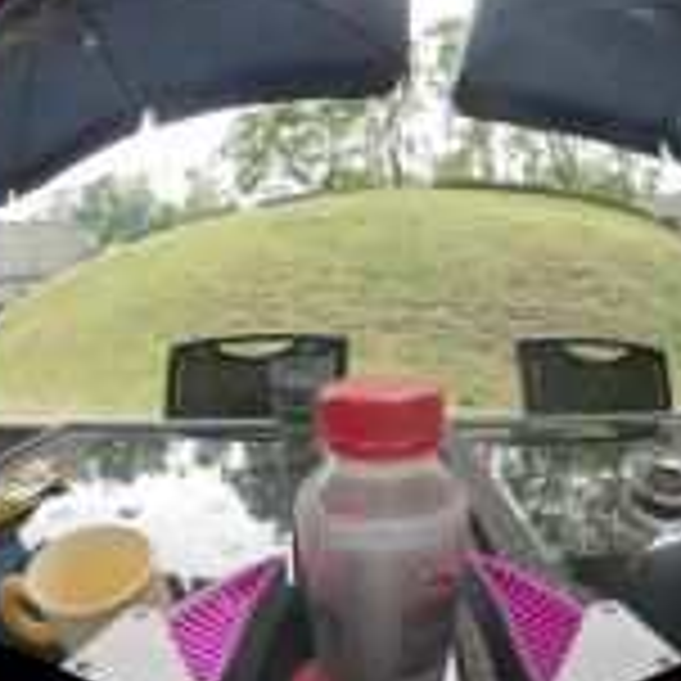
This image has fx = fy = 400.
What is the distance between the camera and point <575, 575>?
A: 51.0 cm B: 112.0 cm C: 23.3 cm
C
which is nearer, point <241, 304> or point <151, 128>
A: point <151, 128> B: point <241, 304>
A
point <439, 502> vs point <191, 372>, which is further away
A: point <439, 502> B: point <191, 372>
B
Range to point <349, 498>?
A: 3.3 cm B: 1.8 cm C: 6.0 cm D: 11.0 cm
D
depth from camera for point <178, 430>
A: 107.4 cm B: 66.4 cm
B
